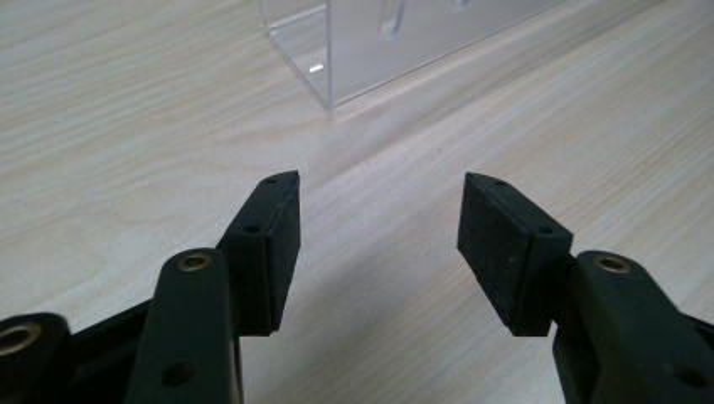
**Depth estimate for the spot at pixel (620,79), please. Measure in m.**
0.187 meters

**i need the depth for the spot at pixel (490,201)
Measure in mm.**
78 millimeters

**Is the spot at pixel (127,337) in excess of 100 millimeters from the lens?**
No

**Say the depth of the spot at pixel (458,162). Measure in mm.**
157 millimeters

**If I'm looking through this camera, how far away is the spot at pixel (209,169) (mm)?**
150 millimeters

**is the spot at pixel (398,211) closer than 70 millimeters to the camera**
No

